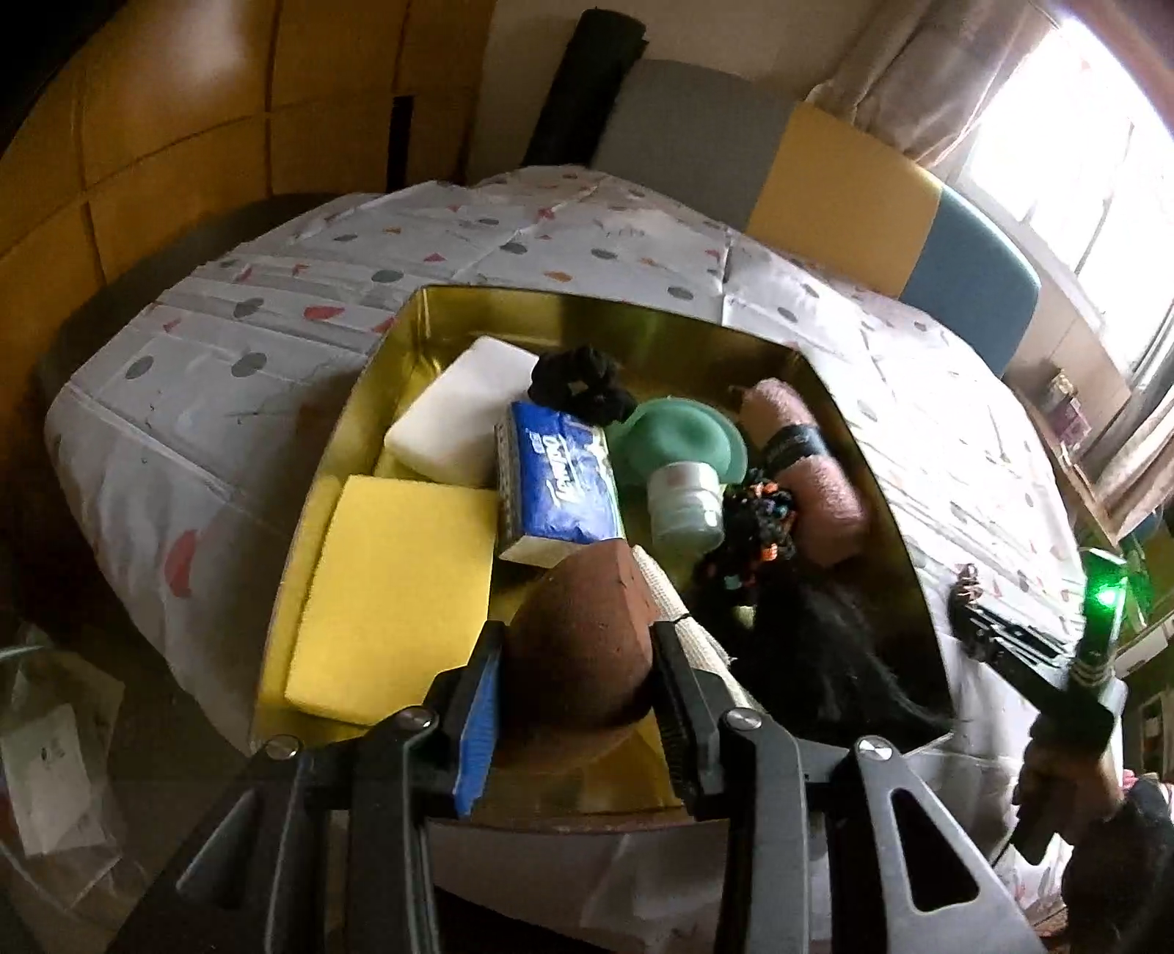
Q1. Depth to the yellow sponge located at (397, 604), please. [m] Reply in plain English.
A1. Depth: 0.145 meters.

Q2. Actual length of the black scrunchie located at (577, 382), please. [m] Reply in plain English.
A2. It's about 0.055 meters long.

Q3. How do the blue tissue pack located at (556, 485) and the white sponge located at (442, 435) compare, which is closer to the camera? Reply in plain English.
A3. It's the blue tissue pack.

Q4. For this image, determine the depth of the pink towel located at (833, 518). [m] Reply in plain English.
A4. Depth: 0.213 meters.

